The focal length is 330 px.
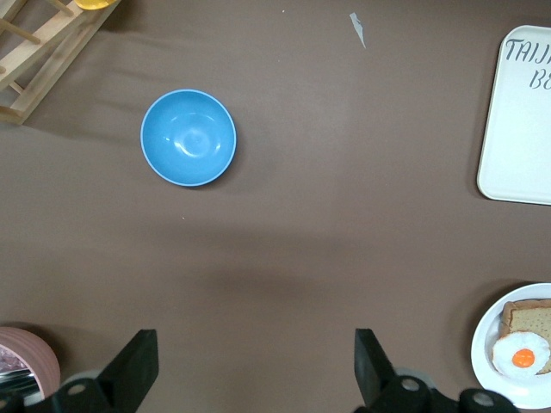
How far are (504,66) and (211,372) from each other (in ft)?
2.254

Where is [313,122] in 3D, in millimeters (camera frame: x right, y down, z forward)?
(55, -137, 518)

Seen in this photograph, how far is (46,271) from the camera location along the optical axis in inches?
21.26

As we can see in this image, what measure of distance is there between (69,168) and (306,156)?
37.3 centimetres

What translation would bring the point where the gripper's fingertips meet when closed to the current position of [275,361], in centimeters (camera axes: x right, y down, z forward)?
(0.5, 19.7, 40.5)

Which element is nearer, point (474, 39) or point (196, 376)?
point (474, 39)

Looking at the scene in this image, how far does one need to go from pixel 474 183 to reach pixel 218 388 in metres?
0.551

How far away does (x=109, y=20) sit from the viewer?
0.492 metres

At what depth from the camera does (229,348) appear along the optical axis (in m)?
0.564

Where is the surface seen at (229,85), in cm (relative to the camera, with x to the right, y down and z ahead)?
(-7.5, -19.1, 50.8)

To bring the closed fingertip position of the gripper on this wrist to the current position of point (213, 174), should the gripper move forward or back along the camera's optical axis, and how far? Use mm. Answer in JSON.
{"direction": "forward", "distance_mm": 329}

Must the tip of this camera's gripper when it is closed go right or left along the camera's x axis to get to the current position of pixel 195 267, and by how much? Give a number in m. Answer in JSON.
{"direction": "left", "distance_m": 0.126}

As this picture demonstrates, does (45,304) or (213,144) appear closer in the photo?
(213,144)

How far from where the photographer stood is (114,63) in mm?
500

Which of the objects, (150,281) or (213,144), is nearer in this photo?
(213,144)

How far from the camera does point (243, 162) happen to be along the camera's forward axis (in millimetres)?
524

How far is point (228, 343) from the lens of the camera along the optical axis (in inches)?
22.16

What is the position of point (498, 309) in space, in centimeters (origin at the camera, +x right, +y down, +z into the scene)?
(36.1, 16.2, 54.0)

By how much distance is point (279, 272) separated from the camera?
54.8 cm

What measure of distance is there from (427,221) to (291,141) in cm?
25.7

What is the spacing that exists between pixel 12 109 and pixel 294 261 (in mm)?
481

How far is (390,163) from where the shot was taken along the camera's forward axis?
0.529 meters

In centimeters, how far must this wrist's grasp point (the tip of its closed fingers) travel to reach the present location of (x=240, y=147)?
39.4

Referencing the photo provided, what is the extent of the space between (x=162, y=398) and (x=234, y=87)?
53.7cm

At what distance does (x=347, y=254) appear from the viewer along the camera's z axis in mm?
547
